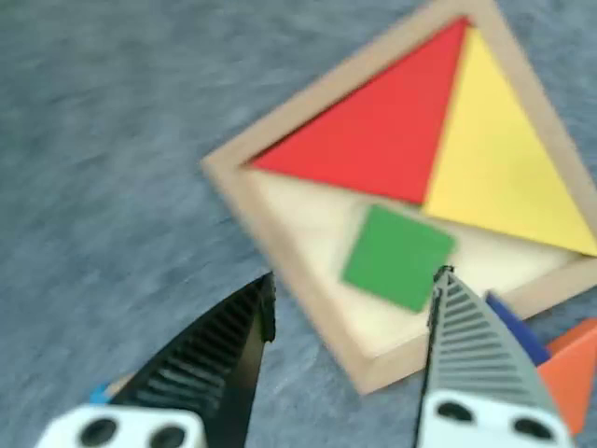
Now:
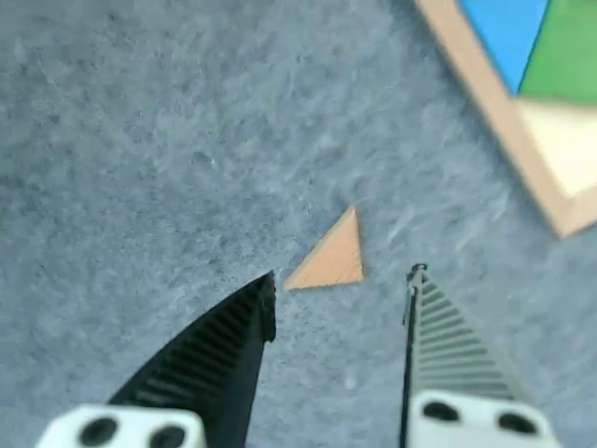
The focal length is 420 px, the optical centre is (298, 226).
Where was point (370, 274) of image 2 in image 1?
hidden
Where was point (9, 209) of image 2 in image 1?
out of view
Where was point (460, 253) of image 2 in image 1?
[280, 393]
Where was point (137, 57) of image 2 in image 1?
[8, 196]
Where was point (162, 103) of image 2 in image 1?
[25, 233]
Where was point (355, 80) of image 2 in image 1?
[184, 234]
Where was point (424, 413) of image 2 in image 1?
on the gripper
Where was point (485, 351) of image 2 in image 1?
on the gripper
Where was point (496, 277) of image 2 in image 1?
[315, 421]
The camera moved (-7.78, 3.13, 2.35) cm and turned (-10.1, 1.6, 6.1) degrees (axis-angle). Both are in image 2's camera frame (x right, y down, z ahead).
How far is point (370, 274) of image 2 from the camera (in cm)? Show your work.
In image 1: hidden, so can't triangulate
Estimated depth ~ 18.9 cm
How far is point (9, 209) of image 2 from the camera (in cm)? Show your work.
In image 1: out of view, so can't triangulate
Estimated depth ~ 18.4 cm
